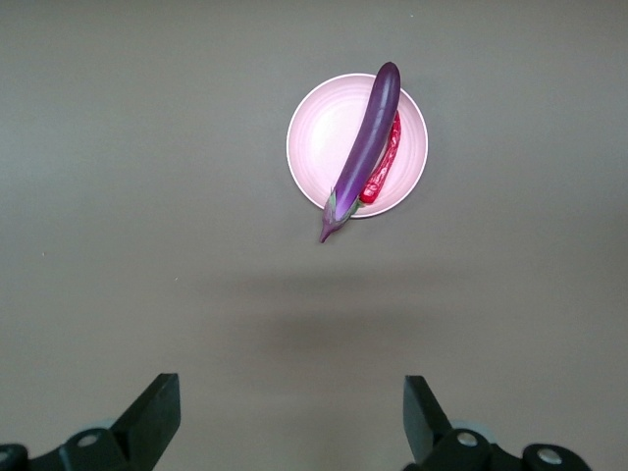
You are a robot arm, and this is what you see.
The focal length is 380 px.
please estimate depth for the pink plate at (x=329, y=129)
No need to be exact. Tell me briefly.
Looks like 55 cm.
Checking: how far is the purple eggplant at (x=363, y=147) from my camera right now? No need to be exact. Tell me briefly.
The camera is 49 cm from the purple eggplant at (x=363, y=147).
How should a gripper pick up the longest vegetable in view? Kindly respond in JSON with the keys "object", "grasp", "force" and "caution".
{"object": "eggplant", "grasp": "close the fingers across the narrow width near the middle of its body", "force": "gentle to moderate", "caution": "avoid bruising the skin or disturbing the item beside it"}
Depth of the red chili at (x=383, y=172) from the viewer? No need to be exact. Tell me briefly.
Roughly 53 cm from the viewpoint.
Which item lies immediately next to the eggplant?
A red chili pepper lies immediately next to the eggplant.
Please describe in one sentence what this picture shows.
The picture shows a long purple eggplant and a red chili pepper on a round pink plate, which rests on a plain grey surface with two dark gripper fingers visible at the bottom.
